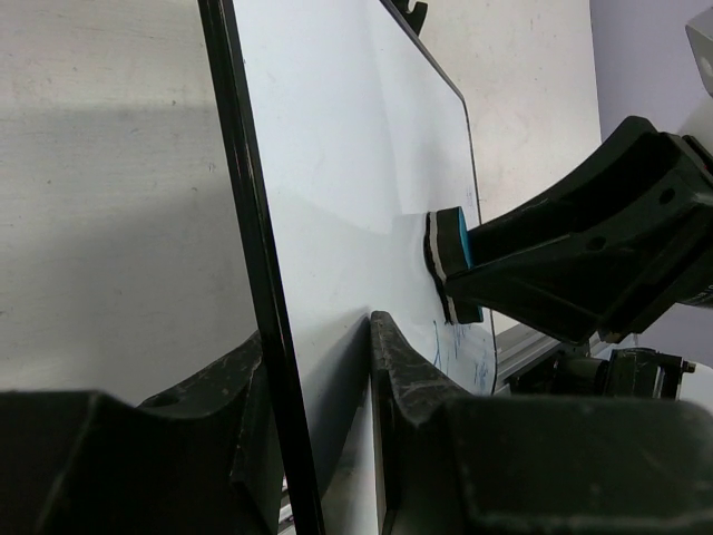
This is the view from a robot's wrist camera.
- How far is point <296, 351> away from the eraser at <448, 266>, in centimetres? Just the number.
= 15.3
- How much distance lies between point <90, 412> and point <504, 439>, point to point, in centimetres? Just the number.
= 3.2
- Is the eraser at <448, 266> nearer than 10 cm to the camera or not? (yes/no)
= No
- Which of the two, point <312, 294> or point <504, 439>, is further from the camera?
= point <312, 294>
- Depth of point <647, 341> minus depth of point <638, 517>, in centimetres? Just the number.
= 72.8
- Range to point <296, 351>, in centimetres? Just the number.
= 10.1
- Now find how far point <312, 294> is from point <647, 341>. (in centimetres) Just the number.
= 84.7
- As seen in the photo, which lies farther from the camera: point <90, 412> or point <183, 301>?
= point <183, 301>
